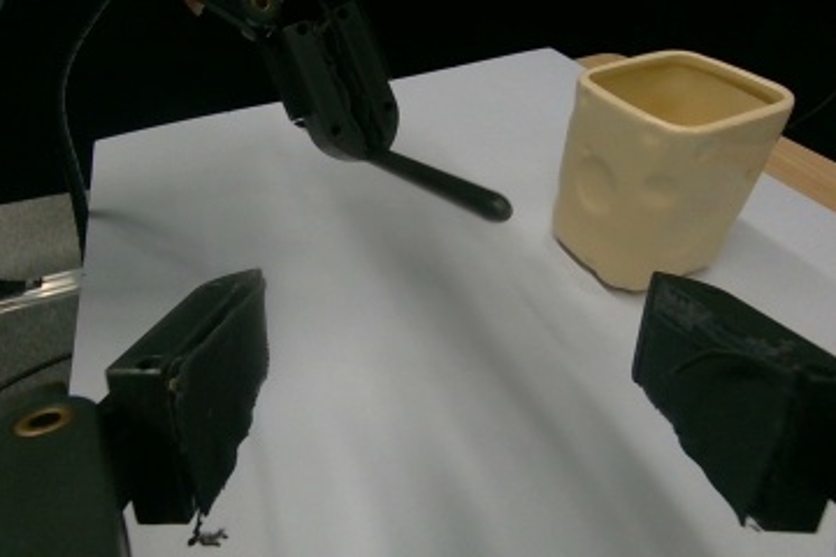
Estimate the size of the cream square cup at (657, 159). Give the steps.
Physical size: about 13.7 cm
Endpoints: (606, 284), (701, 56)
Apparent size = sqrt((701 - 606)^2 + (284 - 56)^2) = 247 px
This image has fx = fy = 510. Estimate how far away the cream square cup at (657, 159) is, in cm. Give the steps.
Distance = focal length * physical size / apparent size = 510 * 13.7 / 247 = 28.3 cm
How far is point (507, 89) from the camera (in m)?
0.506
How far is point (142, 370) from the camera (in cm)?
6.4
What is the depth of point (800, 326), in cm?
27.7
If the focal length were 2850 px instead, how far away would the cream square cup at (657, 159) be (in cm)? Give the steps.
Distance = focal length * physical size / apparent size = 2850 * 13.7 / 247 = 158.1 cm
